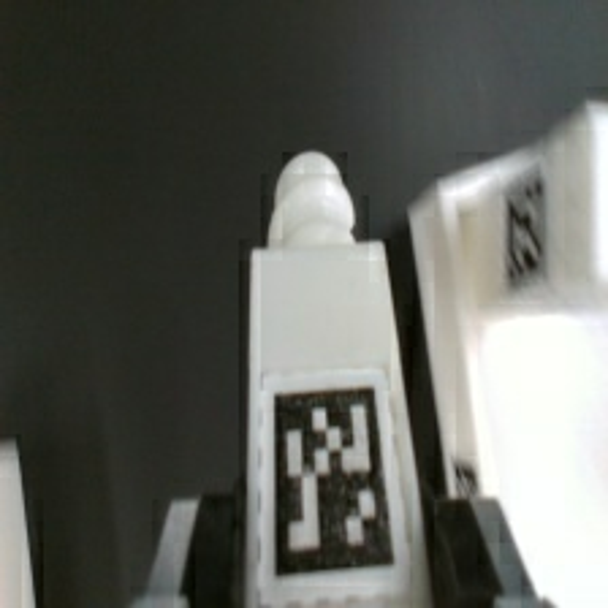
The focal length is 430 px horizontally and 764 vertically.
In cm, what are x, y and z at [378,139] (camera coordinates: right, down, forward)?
(3.5, -4.5, 21.5)

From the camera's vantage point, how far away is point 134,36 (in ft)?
0.66

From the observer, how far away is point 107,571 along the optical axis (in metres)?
0.18

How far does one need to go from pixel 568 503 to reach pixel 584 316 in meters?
0.06

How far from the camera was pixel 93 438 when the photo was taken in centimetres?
18.6

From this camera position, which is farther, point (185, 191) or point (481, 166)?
point (481, 166)

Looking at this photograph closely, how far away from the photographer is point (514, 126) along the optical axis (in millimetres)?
227

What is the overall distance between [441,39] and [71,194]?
18.4 centimetres

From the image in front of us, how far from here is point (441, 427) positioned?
209mm

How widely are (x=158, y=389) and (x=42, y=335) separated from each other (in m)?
0.05

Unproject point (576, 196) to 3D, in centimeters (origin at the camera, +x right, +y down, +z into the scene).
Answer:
(8.5, -1.8, 13.7)

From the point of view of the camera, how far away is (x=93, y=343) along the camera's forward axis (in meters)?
0.19

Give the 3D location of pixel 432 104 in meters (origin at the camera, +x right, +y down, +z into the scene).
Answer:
(0.064, -0.056, 0.221)

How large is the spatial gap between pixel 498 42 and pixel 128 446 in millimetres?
216

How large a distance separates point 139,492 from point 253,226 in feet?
0.27

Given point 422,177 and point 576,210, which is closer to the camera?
point 576,210

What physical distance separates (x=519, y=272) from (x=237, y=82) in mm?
133

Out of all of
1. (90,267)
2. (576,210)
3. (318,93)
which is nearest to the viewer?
(576,210)

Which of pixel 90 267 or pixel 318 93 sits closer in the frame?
pixel 90 267

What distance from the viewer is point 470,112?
224mm

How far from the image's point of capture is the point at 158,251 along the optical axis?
19.4cm

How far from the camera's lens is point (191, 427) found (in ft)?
0.63

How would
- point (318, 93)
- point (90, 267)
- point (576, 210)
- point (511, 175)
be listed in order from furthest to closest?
point (318, 93) → point (90, 267) → point (511, 175) → point (576, 210)
